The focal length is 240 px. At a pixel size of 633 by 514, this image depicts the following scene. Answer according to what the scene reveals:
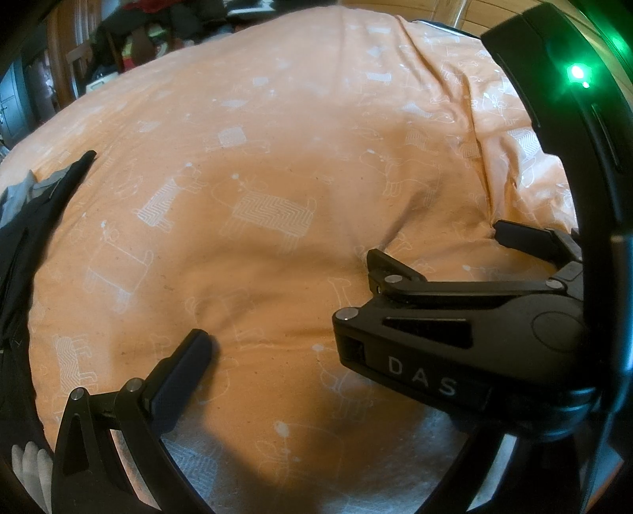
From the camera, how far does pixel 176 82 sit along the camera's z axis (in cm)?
19.9
